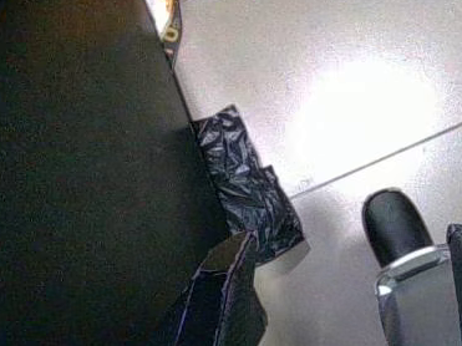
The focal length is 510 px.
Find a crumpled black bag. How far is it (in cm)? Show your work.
Pixel: (249, 183)
Opposite edges: (208, 118), (280, 254)
Span in the image = √((280 − 208)² + (254 − 118)²) = 154 px
Real span ≈ 20.2 cm
Distance = focal length × real span / span in the image = 510 × 20.2 / 154 = 66.9 cm
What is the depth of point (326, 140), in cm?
66.6
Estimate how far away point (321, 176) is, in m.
0.666
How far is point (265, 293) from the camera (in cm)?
67.2
